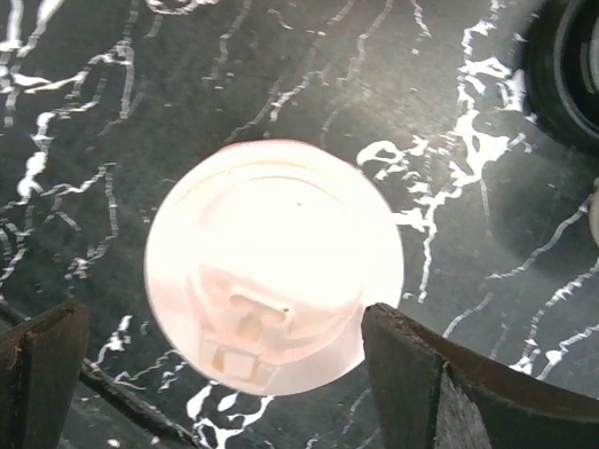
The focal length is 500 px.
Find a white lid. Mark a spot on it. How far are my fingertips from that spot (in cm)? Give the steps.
Where the fingertips would meet: at (220, 313), depth ≈ 14.9 cm
White lid: at (275, 255), depth ≈ 16.5 cm
Forward = object depth - fingertip depth = 16.5 - 14.9 = 1.6 cm
Right of the fingertips ≈ 1.7 cm
Down from the fingertips ≈ -1.7 cm
Total distance = √(forward² + right² + down²) = √(1.6² + 1.7² + (-1.7)²) = 2.9 cm
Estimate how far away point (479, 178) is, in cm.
25.8
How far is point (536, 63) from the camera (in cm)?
22.7
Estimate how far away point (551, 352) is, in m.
0.273
